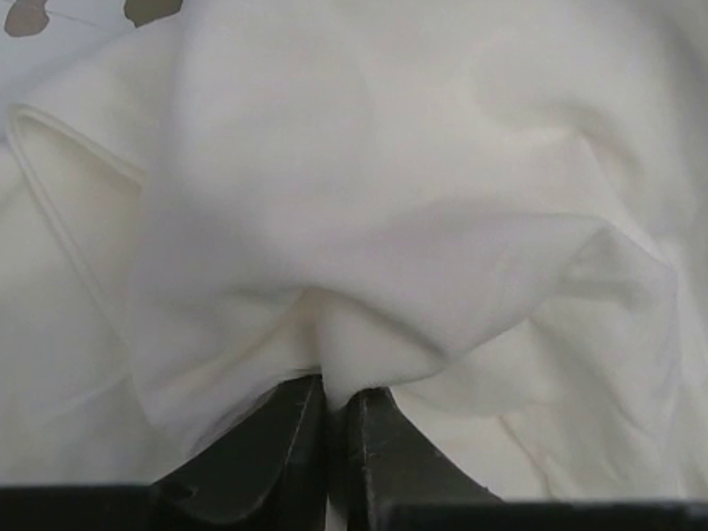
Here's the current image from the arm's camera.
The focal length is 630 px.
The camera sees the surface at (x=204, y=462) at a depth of 84 mm.
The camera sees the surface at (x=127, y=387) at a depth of 163 mm.
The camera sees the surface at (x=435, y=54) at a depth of 158 mm.
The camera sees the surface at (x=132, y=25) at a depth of 169 mm.
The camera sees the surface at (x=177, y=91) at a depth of 136 mm.
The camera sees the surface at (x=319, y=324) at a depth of 133 mm.
